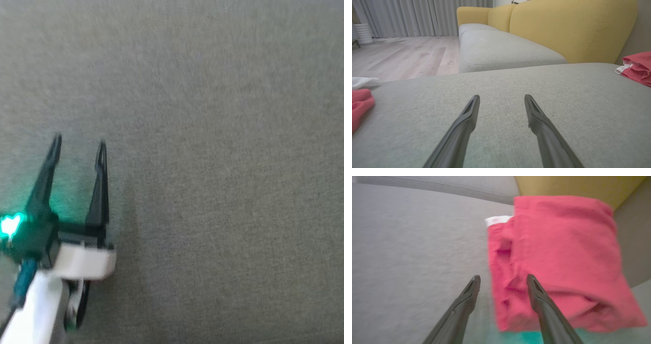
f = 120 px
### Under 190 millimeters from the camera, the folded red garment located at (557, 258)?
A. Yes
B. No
A

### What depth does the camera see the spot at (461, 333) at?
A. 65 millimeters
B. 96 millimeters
A

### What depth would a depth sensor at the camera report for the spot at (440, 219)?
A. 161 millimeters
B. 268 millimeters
A

